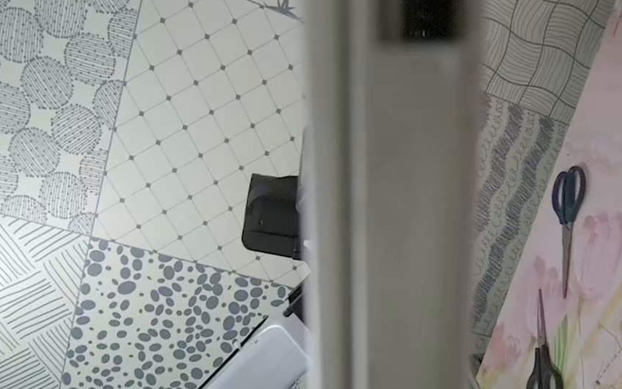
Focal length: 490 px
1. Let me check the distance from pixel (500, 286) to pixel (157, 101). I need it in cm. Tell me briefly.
roughly 58cm
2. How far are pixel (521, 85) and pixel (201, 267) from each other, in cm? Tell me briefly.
Roughly 54cm.
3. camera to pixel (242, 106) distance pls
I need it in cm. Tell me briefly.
Approximately 69cm.
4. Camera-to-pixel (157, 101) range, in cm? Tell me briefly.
I'd say 69cm.
